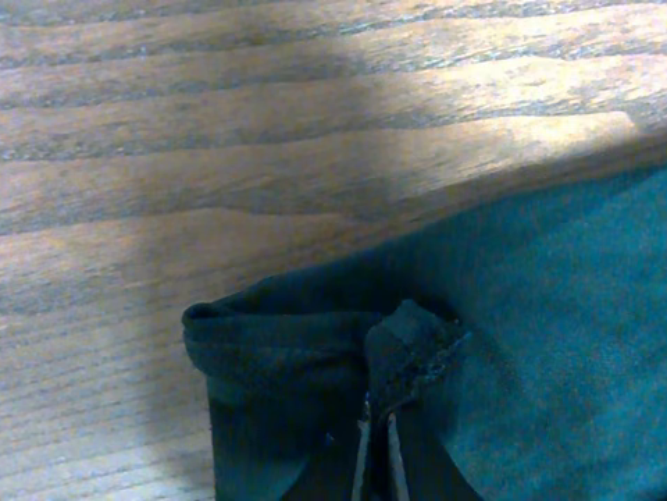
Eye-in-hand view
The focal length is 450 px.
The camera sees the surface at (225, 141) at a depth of 11 cm.
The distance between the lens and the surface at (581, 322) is 11 cm.
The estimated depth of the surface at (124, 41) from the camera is 11 cm.
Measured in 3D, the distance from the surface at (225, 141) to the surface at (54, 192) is 4 cm.
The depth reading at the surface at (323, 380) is 11 cm.
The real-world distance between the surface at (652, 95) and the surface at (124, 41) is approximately 14 cm.
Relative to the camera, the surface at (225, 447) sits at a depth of 11 cm.
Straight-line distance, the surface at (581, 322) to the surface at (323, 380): 7 cm.
